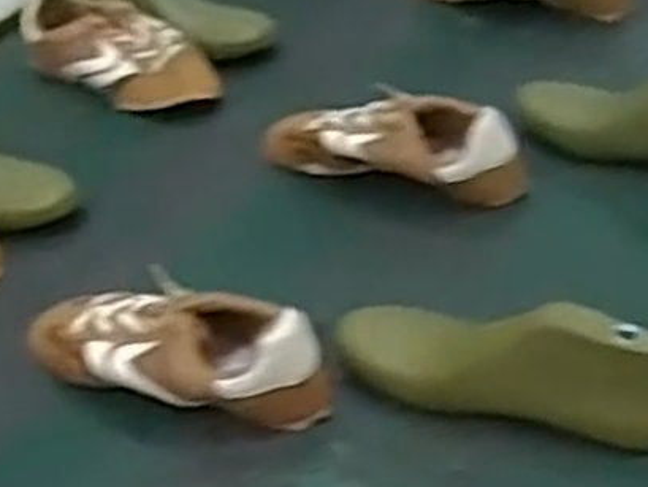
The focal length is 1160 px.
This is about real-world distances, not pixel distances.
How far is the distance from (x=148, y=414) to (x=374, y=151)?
0.273 meters

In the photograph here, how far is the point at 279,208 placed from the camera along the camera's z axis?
93.5cm

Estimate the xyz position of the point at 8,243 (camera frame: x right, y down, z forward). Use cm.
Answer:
(-24.7, 0.1, 93.4)

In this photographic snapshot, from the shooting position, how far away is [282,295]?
0.882 metres

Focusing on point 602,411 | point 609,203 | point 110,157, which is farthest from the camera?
point 110,157

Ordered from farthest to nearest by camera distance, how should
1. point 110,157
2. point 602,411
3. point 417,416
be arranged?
point 110,157 > point 417,416 > point 602,411

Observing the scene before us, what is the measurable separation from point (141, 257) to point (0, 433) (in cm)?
17.6

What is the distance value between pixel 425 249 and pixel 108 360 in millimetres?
262

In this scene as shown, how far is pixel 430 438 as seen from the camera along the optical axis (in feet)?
2.397

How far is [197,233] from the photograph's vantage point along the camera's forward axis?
921 mm

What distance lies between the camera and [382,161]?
91.2cm

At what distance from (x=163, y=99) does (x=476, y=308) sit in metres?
0.379

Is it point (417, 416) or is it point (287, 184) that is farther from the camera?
point (287, 184)

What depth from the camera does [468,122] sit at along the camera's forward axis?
90.4 centimetres

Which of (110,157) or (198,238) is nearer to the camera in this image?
(198,238)

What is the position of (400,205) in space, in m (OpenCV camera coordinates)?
(0.061, -0.030, 0.929)

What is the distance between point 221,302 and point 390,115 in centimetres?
24.0

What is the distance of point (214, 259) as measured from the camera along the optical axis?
2.950 ft

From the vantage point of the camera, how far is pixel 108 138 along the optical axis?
3.424 feet

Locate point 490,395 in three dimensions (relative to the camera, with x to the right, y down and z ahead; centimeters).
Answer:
(10.4, 9.5, 71.6)

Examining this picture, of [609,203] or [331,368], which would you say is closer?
[331,368]

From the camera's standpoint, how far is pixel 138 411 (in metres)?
0.804

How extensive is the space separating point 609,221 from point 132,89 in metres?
0.462
